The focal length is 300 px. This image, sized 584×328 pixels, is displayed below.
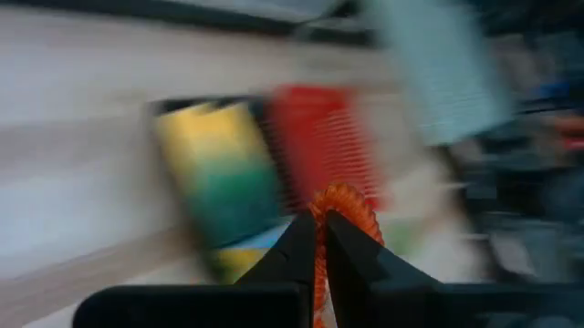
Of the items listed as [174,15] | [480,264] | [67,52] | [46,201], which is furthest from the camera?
[480,264]

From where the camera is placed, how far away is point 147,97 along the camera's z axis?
26.5 cm

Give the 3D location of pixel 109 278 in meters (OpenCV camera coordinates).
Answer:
(-0.132, 0.080, 0.209)

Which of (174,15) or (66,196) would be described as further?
(174,15)

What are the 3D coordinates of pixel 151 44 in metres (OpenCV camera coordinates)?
(-0.137, -0.119, 0.283)

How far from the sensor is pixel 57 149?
0.214 m

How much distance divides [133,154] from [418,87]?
0.281 meters

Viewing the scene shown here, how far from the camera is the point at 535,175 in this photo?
1.751ft

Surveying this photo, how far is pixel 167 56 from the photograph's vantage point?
0.290 metres

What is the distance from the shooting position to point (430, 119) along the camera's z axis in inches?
12.07

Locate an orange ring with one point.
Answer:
(346, 202)

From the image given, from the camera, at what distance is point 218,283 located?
0.821ft

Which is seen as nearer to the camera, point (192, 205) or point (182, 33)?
point (192, 205)

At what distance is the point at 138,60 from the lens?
0.270 m

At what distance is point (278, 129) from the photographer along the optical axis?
0.299 metres

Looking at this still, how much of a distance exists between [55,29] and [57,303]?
20.8cm

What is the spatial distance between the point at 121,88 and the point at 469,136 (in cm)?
36.5

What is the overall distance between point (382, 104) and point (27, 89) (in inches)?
18.24
